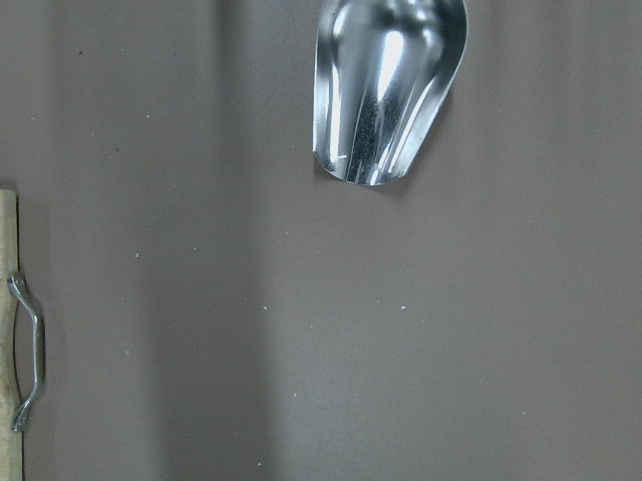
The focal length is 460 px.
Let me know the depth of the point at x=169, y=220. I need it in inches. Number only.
13.6
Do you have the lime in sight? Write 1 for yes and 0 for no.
0
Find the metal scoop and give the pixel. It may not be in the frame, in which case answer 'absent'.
x=388, y=86
